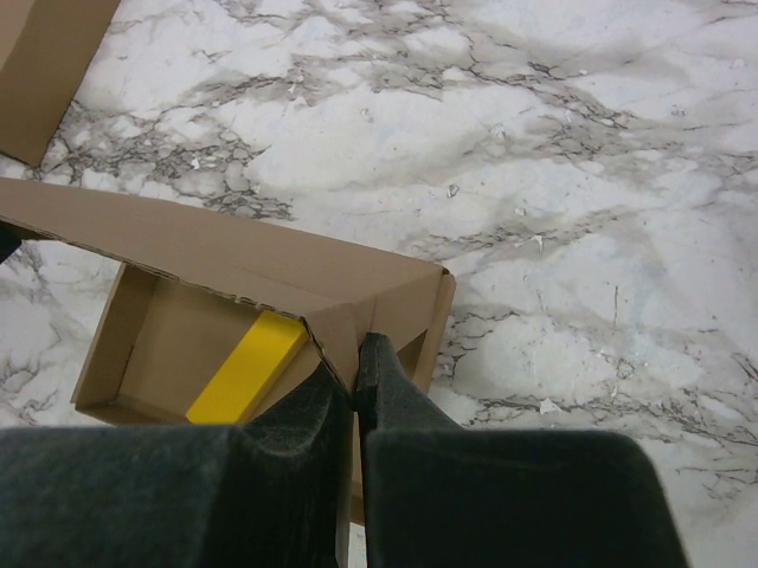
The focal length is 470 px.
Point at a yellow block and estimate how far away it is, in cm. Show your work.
Position in the image: (272, 340)
Edge pixels: (228, 358), (268, 388)
Apparent span = √((268 − 228)² + (388 − 358)²) = 50 px
True span ≈ 3.0 cm
Distance from the camera = focal length × true span / apparent span = 470 × 3.0 / 50 = 28.2 cm
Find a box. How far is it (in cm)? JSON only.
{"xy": [51, 38], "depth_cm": 34.6}
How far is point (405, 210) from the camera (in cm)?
28.4
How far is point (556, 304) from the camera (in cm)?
25.2
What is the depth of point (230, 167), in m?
0.322
